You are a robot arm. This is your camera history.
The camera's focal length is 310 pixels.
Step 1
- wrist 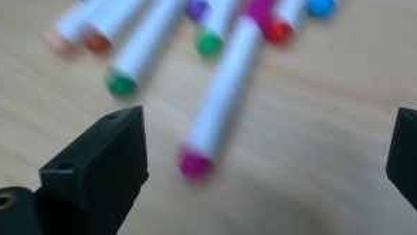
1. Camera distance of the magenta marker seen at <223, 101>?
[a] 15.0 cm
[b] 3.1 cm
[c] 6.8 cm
a
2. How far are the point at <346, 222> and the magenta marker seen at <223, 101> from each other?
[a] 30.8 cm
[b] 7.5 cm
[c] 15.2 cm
b
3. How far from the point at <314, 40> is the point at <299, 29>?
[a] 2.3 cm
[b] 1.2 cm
b
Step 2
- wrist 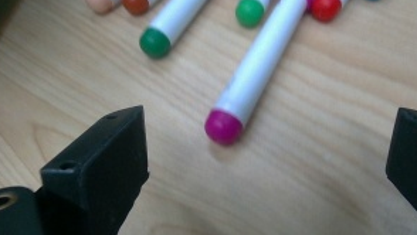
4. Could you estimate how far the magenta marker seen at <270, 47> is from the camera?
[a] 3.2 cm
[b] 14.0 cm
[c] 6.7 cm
b
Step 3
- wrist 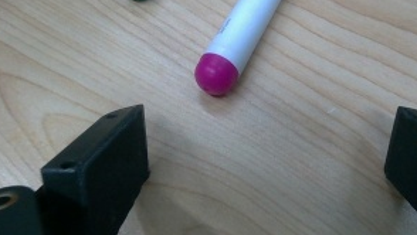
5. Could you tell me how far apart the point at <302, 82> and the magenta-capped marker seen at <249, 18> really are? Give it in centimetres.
3.2 cm.
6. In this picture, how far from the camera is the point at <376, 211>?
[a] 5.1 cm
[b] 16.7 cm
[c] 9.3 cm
c
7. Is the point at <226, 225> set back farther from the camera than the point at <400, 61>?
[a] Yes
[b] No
b
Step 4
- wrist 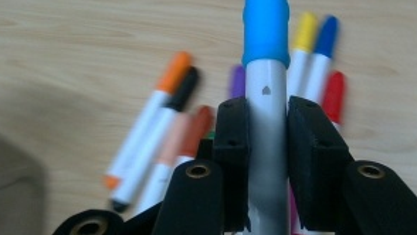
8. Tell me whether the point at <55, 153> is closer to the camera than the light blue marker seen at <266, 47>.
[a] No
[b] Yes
a
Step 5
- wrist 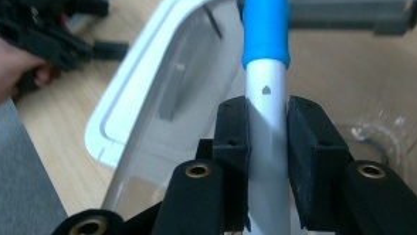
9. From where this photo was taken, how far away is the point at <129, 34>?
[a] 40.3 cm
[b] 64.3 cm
a
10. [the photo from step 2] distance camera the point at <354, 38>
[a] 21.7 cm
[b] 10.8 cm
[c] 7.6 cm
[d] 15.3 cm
d
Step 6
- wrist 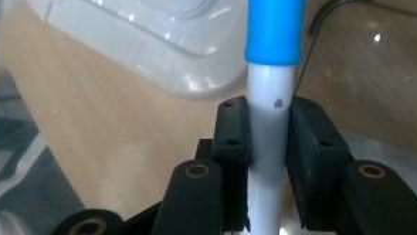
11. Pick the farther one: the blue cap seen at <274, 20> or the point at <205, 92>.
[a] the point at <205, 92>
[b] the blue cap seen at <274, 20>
a
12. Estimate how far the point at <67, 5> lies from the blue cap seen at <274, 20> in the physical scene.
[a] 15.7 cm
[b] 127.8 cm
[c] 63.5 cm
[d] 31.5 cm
a
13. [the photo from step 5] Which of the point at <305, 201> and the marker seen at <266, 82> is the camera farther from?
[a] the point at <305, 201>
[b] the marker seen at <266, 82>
b
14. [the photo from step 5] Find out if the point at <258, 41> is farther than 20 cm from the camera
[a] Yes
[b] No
b
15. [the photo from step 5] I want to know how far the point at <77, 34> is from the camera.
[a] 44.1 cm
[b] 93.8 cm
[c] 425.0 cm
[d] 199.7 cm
a
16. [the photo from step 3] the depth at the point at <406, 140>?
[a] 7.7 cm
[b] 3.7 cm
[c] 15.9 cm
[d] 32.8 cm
a
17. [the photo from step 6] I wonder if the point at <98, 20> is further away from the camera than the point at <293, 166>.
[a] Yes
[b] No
a
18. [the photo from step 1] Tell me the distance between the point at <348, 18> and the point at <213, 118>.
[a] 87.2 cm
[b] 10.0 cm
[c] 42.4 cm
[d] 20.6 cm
b
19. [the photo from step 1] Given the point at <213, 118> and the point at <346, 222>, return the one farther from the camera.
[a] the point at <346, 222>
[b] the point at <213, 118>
b
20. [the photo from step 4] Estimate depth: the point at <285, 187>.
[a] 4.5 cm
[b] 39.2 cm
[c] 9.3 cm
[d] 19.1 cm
c
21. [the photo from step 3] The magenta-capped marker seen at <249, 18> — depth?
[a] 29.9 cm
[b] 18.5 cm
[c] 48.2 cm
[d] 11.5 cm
d
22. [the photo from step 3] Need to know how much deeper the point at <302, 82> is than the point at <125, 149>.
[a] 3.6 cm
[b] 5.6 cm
a
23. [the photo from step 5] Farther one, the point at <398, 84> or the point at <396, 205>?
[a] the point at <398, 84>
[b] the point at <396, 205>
a
